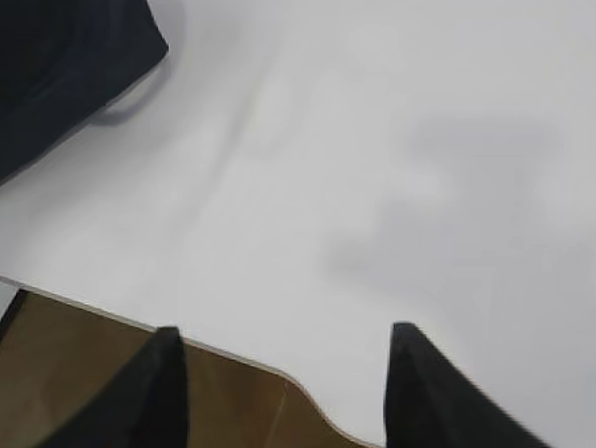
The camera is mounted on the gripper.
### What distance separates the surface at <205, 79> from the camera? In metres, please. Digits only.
0.551

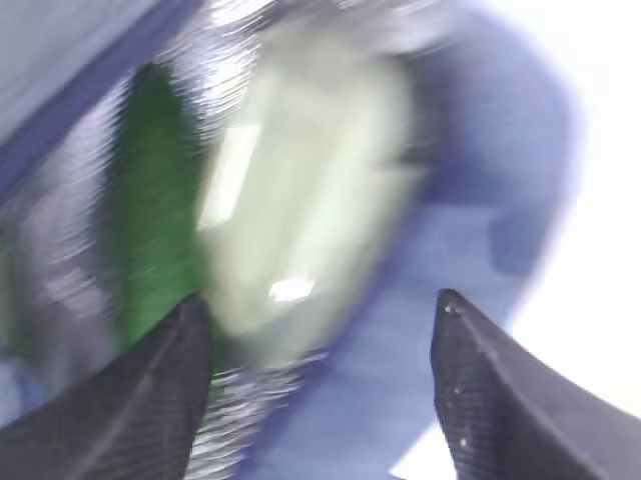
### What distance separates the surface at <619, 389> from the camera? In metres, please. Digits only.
0.185

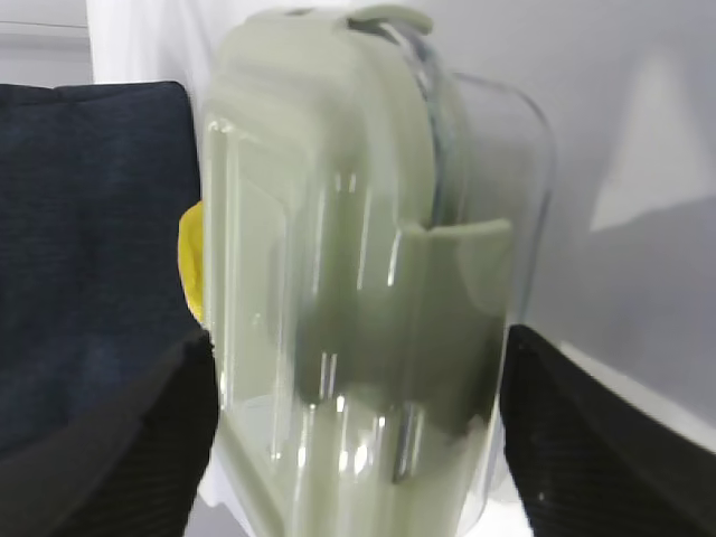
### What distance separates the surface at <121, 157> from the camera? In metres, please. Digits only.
0.341

